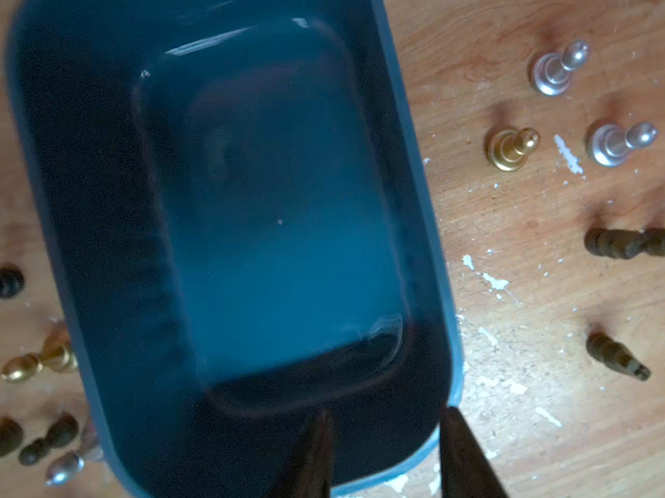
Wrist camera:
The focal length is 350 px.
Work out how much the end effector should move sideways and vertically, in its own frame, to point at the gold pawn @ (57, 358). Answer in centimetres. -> 20.0 left, then 7.8 down
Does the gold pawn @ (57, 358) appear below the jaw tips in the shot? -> no
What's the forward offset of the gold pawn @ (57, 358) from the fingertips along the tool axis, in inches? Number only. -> 3.8
